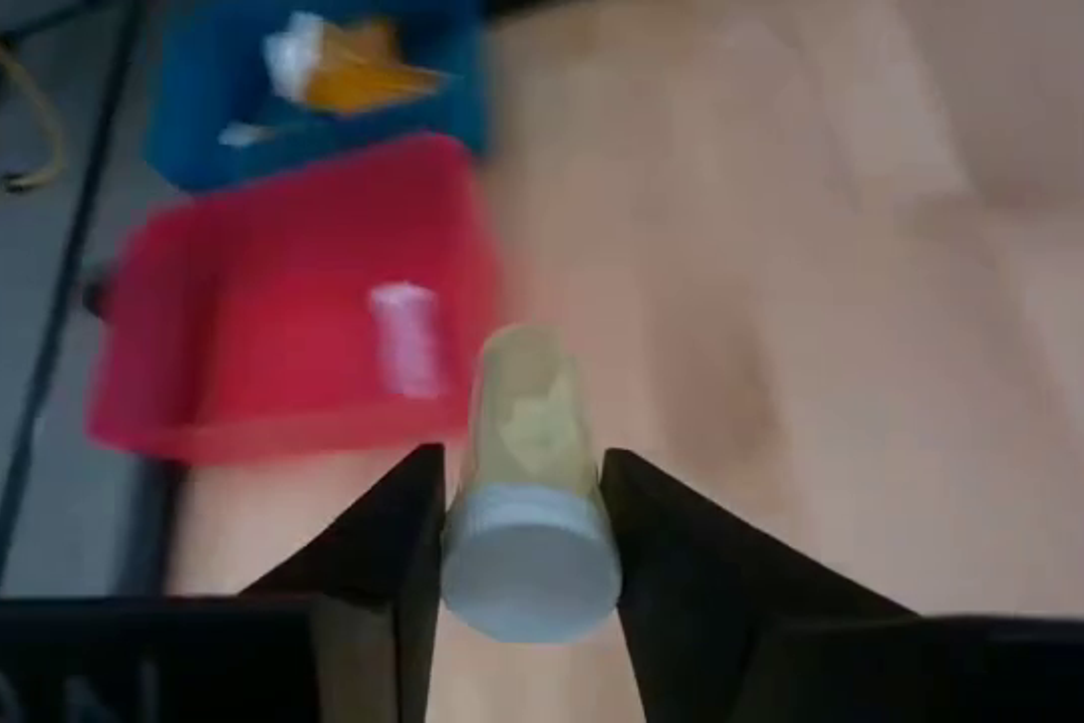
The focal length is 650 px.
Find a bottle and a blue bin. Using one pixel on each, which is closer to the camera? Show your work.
Bottle: at (532, 561), depth ≈ 8.3 cm
Blue bin: at (215, 83), depth ≈ 39.9 cm
Depths: 8.3 < 39.9
Closer: bottle
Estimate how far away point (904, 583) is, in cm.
22.7
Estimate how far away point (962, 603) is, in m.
0.22
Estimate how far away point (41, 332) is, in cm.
168.7
